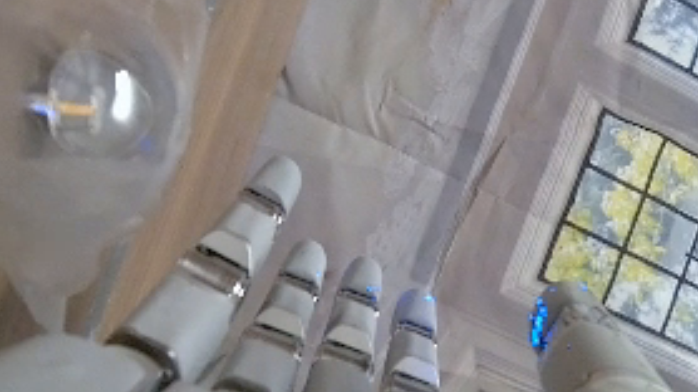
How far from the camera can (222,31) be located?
297 millimetres

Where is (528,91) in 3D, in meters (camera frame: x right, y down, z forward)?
(0.168, -0.086, 0.536)

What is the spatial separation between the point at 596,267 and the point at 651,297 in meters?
0.063

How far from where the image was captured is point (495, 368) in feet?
1.639

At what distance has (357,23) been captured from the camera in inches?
21.20

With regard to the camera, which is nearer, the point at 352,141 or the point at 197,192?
the point at 197,192

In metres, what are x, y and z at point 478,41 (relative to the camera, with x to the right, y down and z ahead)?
(0.121, -0.128, 0.541)

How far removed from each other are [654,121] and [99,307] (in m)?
0.514

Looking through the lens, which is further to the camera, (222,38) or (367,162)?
(367,162)

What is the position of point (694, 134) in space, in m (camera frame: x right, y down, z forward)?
(0.336, -0.052, 0.548)

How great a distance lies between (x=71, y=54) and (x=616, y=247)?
1.704 ft

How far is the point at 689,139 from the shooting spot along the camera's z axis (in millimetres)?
546

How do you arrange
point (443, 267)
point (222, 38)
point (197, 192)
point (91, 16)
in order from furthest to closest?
point (443, 267) → point (197, 192) → point (222, 38) → point (91, 16)

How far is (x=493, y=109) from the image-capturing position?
0.531m

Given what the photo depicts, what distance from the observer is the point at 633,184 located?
0.533 m

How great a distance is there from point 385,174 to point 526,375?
0.218 metres

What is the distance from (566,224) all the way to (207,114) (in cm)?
35.5

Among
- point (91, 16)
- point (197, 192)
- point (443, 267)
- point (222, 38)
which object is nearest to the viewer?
point (91, 16)

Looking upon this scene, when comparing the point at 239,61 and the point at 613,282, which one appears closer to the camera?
the point at 239,61

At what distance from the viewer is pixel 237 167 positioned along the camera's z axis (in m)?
0.446

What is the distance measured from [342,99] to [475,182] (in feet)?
0.461

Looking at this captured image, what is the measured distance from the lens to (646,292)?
522mm

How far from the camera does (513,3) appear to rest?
1.799 ft
